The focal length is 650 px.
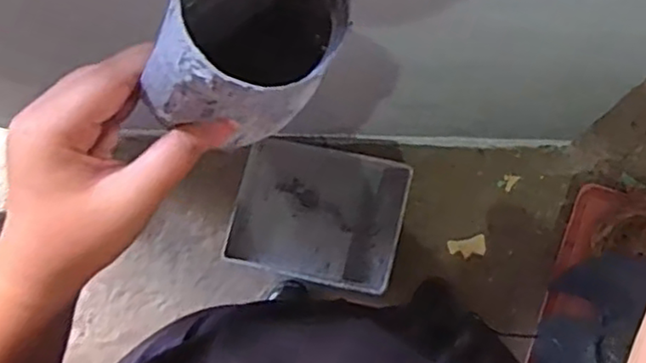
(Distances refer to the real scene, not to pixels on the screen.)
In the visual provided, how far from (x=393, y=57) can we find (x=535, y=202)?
0.47 m

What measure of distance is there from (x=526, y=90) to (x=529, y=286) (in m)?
0.44

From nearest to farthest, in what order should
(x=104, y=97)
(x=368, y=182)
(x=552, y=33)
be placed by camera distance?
(x=104, y=97), (x=552, y=33), (x=368, y=182)

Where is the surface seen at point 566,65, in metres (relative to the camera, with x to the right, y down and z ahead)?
(0.550, -0.260, 1.374)

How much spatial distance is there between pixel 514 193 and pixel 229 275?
2.193ft

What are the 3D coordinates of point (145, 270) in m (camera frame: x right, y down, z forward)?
(-0.377, 0.192, 1.602)

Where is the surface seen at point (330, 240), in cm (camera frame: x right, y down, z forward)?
(2.8, 12.8, 151.8)

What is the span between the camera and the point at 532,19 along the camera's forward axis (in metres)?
1.35

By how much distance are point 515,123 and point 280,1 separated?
3.843 feet

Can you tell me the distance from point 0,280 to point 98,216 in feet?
0.21

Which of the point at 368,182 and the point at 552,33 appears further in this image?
the point at 368,182

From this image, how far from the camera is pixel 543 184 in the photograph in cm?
144.9

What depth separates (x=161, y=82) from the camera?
13.16 inches

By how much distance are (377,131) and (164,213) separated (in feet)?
1.71

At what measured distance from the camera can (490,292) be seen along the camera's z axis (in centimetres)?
143.1

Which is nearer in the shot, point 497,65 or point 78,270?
point 78,270

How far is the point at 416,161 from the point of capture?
4.948 ft

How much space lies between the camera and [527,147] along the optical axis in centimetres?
144.2

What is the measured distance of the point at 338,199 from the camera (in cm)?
151.4

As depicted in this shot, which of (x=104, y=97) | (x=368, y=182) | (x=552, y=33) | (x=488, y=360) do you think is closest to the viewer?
(x=104, y=97)

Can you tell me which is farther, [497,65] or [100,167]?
[497,65]

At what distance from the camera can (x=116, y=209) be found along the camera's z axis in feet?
1.19

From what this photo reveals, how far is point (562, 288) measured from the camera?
1453mm
